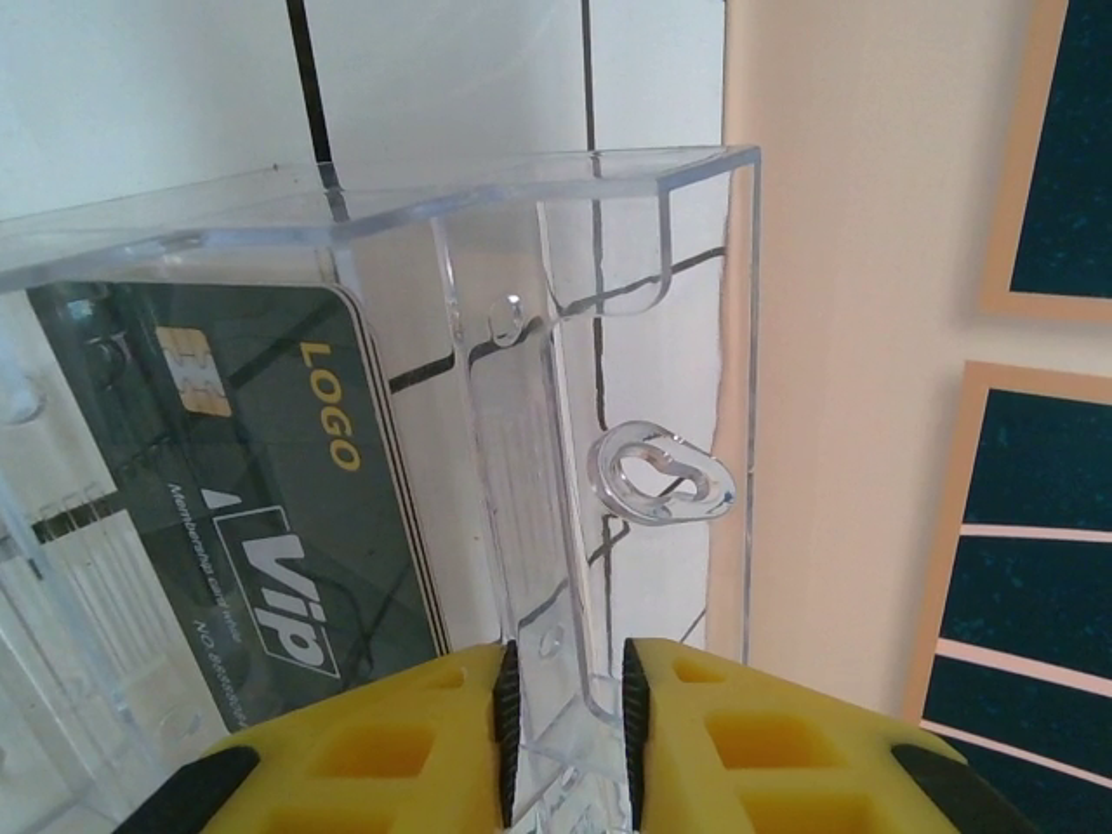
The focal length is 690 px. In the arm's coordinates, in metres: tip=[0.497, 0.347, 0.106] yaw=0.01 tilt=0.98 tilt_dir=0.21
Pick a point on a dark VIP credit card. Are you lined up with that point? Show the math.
Dark VIP credit card: pixel (244, 522)
Where the gripper would land if lowered straight down: (223, 529)
Error right in the image ≈ -0.022 m (as if seen from straight overhead; perspective puts the point's pixel right of the landing spot)
Error up in the image ≈ 0.023 m
Image right, in the arm's axes = (cos(yaw), sin(yaw)) = (cos(0.01), sin(0.01)) = (1.000, 0.010)
Image up, in the arm's axes = (-sin(yaw), cos(yaw)) = (-0.010, 1.000)
Move = error right × image right + error up × image up = -0.022 × (1.000, 0.010) + 0.023 × (-0.010, 1.000) = (-0.022, 0.023) m
New position = tip + move = (0.497, 0.347) + (-0.022, 0.023) = (0.475, 0.370) m
Distance to move = √((-0.022)² + 0.023²) = 0.032 m
Lined up (within 0.02 m)? 0.032 ≥ 0.02, so no
